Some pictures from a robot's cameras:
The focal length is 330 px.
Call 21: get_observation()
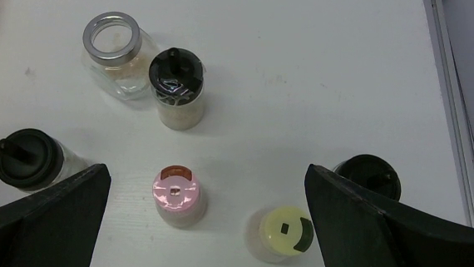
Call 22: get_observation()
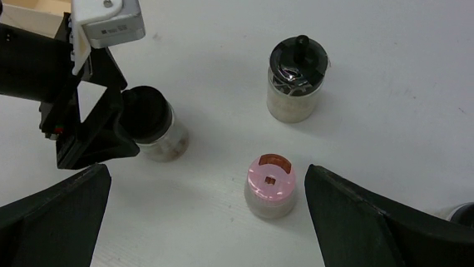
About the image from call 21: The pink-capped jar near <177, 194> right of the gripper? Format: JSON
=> {"answer": false}
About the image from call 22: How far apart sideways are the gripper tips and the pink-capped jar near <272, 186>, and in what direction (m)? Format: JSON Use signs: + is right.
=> {"right_m": 0.064}
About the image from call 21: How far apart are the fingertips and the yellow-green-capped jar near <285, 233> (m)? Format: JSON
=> {"answer_m": 0.195}
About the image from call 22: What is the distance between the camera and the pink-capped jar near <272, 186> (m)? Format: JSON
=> {"answer_m": 0.310}
